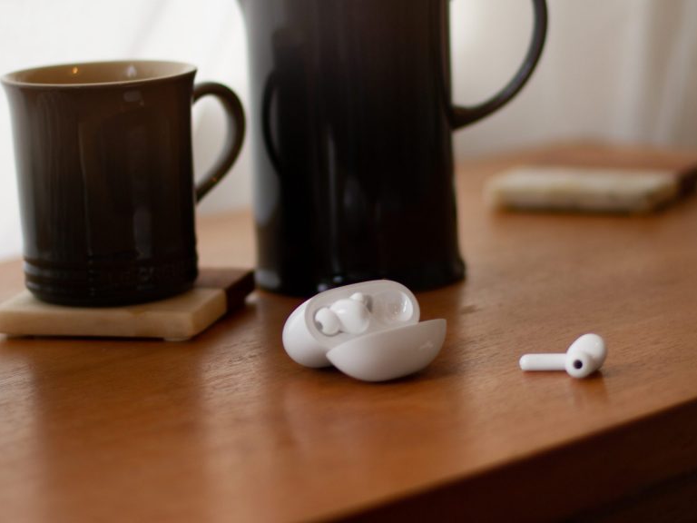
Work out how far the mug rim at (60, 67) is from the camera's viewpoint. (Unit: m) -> roughly 0.732 meters
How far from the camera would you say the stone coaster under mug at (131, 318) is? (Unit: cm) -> roughly 70.3 centimeters
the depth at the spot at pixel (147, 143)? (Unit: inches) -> roughly 27.4 inches
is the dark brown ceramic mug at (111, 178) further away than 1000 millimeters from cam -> no
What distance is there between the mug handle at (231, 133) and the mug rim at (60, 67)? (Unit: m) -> roughly 0.084 meters
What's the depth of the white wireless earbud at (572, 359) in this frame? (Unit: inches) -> roughly 25.1 inches
